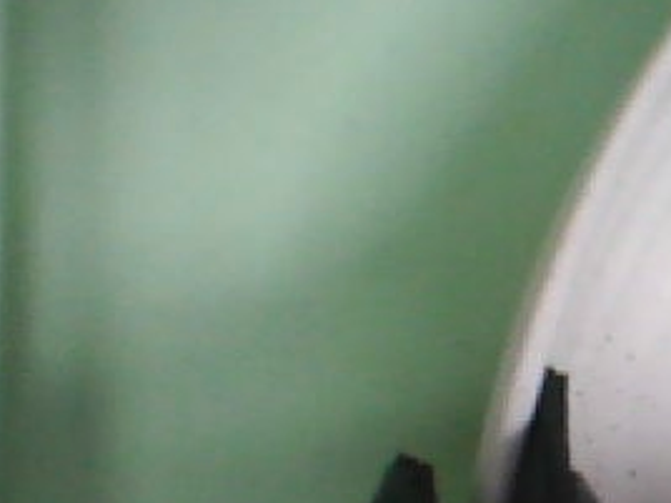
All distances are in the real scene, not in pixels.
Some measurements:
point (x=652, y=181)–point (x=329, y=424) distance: 53mm
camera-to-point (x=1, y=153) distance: 145mm
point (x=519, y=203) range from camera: 170mm
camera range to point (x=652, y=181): 158mm
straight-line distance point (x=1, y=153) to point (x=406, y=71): 53mm
